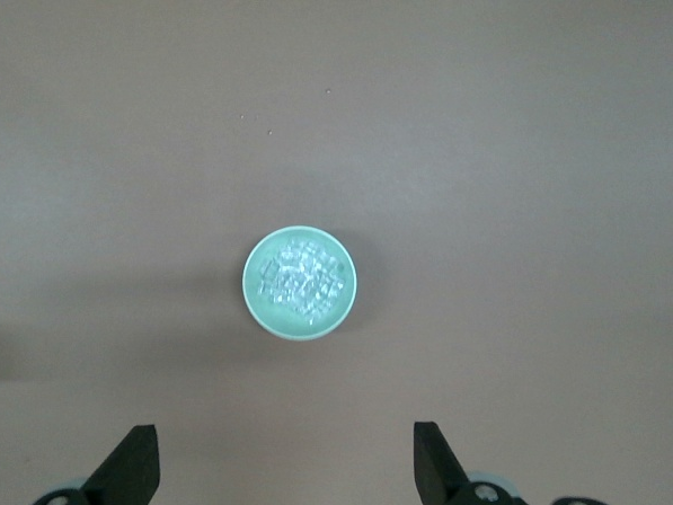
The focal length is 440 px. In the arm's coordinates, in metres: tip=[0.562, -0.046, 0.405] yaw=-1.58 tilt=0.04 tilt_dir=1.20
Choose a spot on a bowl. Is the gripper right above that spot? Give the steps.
Bowl: at (300, 283)
Spot straight below the gripper: (314, 288)
Error right in the image ~ -0.017 m
Error up in the image ~ 0.007 m
Image right, in the arm's axes = (cos(yaw), sin(yaw)) = (cos(-1.58), sin(-1.58)) = (-0.009, -1.000)
Image up, in the arm's axes = (-sin(yaw), cos(yaw)) = (1.000, -0.009)
Move = error right * image right + error up * image up = -0.017 * (-0.009, -1.000) + 0.007 * (1.000, -0.009) = (0.007, 0.017) m
New position = tip + move = (0.562, -0.046) + (0.007, 0.017) = (0.569, -0.029) m
Distance to move = sqrt(0.007**2 + 0.017**2) = 0.018 m
Lined up (within 0.02 m)? 0.018 < 0.02, so yes
